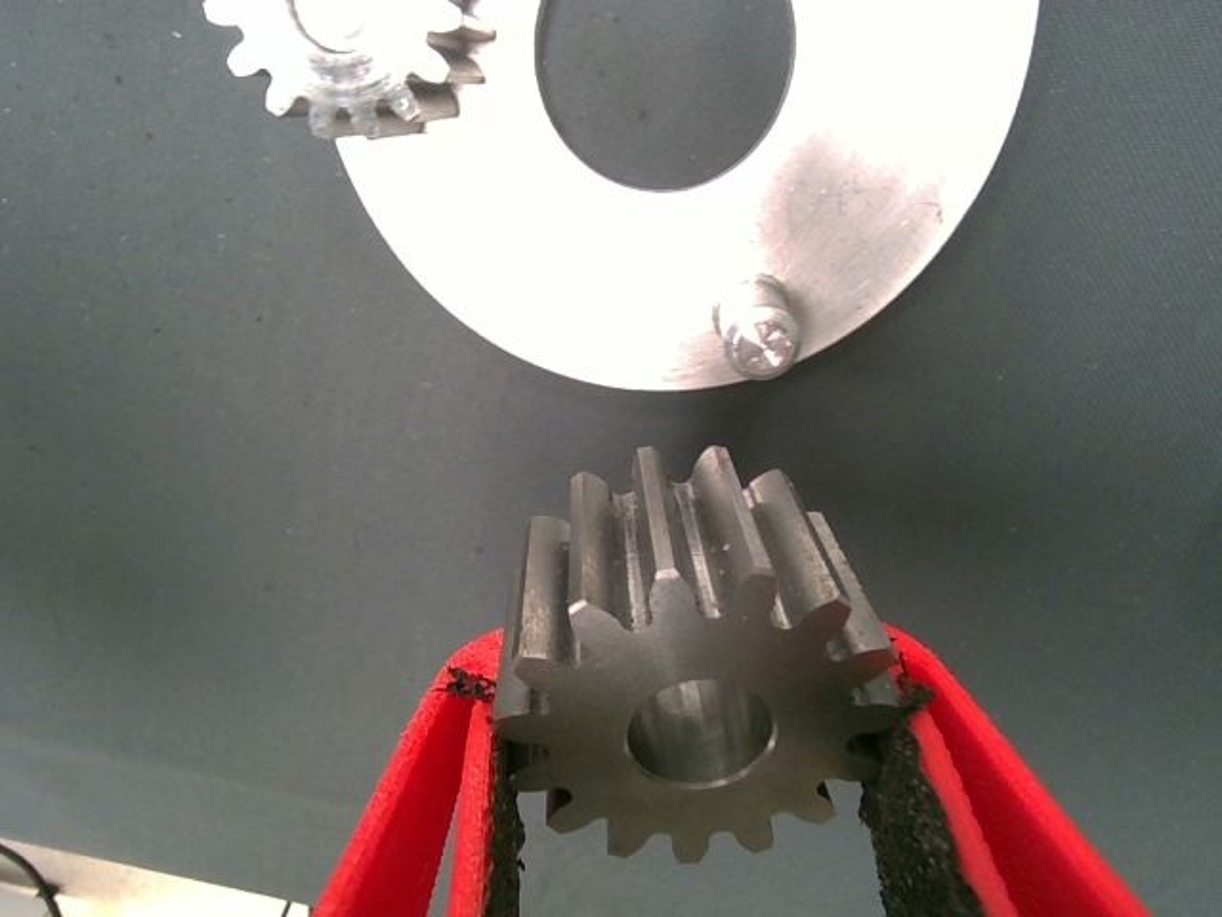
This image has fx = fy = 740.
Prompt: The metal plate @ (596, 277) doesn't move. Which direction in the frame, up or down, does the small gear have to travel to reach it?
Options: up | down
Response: up

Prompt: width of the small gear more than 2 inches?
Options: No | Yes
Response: No

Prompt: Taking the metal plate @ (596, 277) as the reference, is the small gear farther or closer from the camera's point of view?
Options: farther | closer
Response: closer

